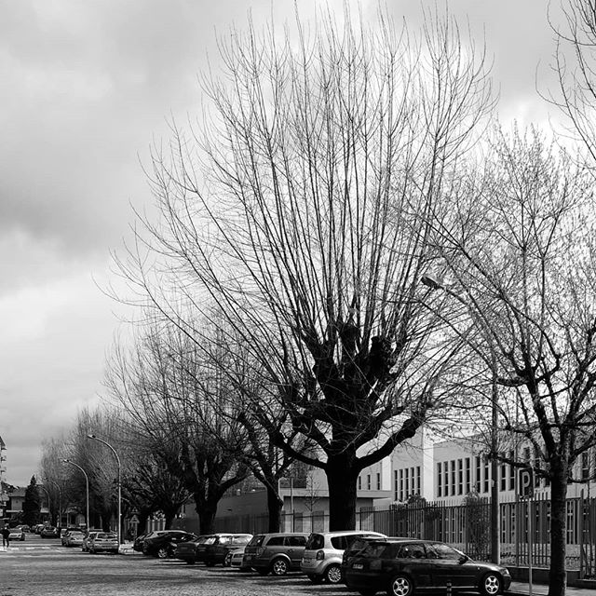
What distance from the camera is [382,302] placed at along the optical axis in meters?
24.5

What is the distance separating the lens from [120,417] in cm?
6344

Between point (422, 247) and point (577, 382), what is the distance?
4.50m

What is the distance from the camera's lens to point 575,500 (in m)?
27.9

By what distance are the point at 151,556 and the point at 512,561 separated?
31432 millimetres

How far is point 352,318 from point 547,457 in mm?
6374

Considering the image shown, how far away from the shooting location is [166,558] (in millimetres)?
54812

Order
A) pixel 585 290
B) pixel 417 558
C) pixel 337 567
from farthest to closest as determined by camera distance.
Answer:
pixel 337 567 → pixel 417 558 → pixel 585 290

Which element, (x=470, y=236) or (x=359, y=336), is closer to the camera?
(x=470, y=236)

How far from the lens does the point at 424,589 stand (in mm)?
24625

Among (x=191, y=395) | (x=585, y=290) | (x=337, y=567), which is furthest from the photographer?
(x=191, y=395)

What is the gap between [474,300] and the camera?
20.0 m

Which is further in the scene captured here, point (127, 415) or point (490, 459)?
point (127, 415)

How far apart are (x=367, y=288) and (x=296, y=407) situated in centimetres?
497

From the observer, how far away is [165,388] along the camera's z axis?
1598 inches

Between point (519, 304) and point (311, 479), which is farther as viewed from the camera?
point (311, 479)

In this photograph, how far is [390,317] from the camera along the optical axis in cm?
2636

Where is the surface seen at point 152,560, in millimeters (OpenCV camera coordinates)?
(-7317, 13161, 52344)

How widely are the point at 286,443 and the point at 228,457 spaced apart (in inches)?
614

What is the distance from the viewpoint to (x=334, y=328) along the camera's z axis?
26.4 metres

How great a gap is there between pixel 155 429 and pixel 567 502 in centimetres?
2357

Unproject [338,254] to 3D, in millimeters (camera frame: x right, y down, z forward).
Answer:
(1013, -1083, 26078)

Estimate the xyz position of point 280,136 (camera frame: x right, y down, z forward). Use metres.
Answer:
(-0.43, -4.06, 26.17)
